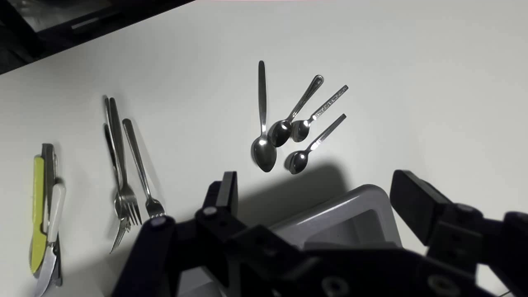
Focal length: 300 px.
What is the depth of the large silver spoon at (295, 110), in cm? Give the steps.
True size ≈ 12.7 cm
Endpoints: (271, 142), (322, 77)
Size in pixels = √((322 − 271)² + (142 − 77)²) = 83 px
Distance from the camera = focal length × true size / size in pixels = 300 × 12.7 / 83 = 45.9 cm
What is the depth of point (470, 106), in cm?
51.8
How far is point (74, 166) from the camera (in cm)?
43.3
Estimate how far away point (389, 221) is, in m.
0.441
